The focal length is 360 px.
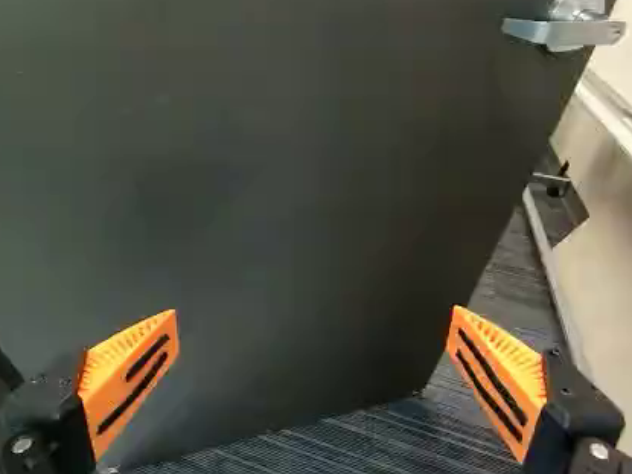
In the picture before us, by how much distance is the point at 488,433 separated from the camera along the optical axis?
3.385ft

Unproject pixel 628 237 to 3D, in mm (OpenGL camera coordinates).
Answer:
(1019, 1, -1209)

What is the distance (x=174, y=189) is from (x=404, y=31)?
0.34 metres

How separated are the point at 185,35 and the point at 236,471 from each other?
959 millimetres

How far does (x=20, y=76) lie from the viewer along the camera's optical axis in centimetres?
34.4

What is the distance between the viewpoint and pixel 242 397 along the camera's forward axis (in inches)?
32.28

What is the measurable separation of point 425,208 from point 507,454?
0.81m

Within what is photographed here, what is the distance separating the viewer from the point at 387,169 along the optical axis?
546 mm

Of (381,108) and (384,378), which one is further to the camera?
(384,378)

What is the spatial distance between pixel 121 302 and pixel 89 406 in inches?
19.55

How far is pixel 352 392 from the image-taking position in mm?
956

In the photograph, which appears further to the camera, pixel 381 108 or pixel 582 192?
pixel 582 192

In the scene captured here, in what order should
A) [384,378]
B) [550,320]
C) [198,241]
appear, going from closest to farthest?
[198,241], [384,378], [550,320]

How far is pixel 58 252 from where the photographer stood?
1.544 ft

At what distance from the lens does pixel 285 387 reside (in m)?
0.85

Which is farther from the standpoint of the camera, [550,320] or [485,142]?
[550,320]

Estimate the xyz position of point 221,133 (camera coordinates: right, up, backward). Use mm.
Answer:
(-116, 127, -438)

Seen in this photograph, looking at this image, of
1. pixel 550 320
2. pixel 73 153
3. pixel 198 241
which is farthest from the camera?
pixel 550 320

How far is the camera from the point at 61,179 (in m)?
0.42

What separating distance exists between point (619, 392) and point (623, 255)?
1.416 ft

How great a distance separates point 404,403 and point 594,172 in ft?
4.48

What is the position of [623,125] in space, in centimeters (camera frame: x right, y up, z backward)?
(90.3, 32.8, -108.0)

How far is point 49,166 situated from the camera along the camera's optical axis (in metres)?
0.40
